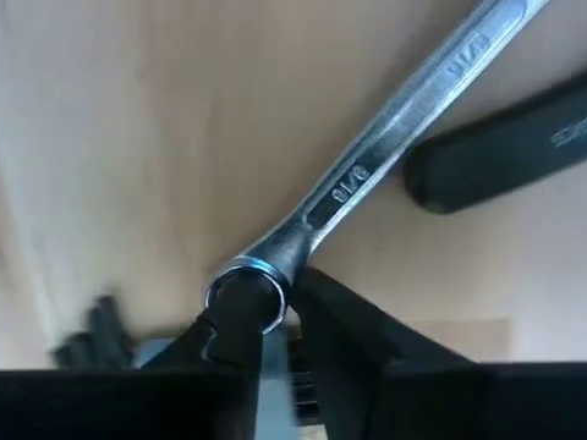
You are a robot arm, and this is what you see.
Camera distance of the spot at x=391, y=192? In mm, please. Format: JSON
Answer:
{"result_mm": 87}
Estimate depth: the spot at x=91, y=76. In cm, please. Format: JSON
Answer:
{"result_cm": 7.6}
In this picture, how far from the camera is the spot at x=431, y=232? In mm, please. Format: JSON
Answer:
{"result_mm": 92}
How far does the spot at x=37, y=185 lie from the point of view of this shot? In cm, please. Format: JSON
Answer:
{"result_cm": 8.2}
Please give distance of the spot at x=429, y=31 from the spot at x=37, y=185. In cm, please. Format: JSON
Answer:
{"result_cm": 8.7}
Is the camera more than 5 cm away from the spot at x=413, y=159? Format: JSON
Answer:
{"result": true}
